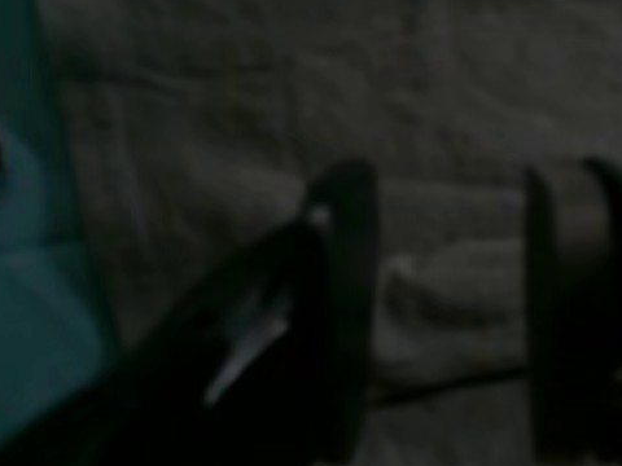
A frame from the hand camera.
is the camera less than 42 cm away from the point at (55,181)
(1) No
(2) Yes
2
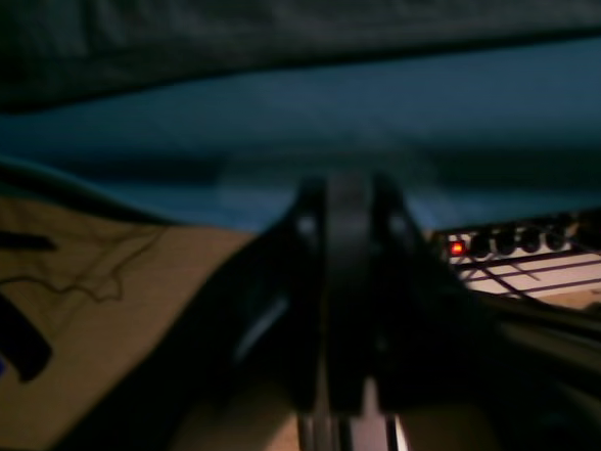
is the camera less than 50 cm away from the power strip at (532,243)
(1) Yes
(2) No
2
